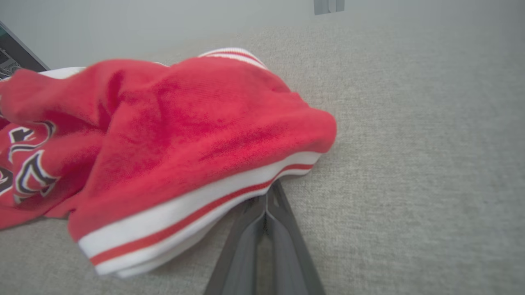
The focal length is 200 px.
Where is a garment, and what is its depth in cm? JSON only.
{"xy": [144, 142], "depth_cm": 6.7}
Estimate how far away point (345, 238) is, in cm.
8.0
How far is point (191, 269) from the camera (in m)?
0.090
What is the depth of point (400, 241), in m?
0.075
